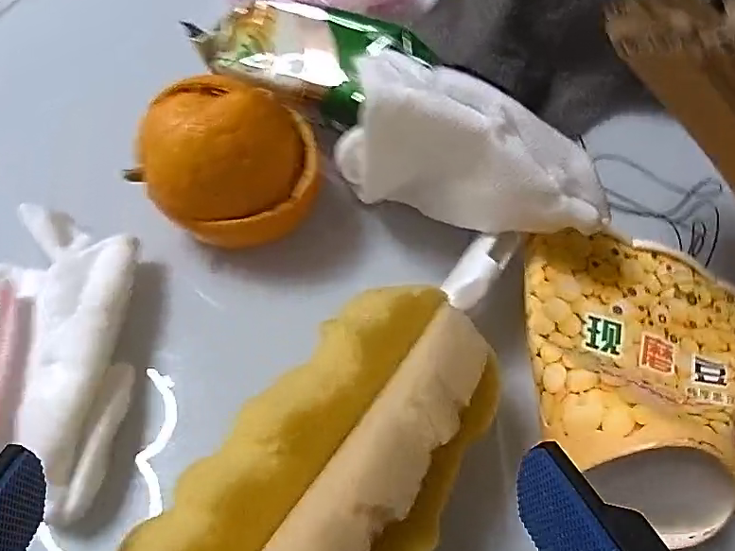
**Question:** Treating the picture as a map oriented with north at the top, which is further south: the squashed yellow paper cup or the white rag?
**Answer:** the squashed yellow paper cup

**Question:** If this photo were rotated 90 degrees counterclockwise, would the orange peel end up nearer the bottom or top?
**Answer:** bottom

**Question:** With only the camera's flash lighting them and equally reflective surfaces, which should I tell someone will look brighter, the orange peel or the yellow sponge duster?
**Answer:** the yellow sponge duster

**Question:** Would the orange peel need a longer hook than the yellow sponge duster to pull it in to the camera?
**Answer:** yes

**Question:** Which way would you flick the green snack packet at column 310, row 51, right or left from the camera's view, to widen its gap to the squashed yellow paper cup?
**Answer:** left

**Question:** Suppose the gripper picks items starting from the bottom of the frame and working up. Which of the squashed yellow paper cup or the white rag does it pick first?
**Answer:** the squashed yellow paper cup

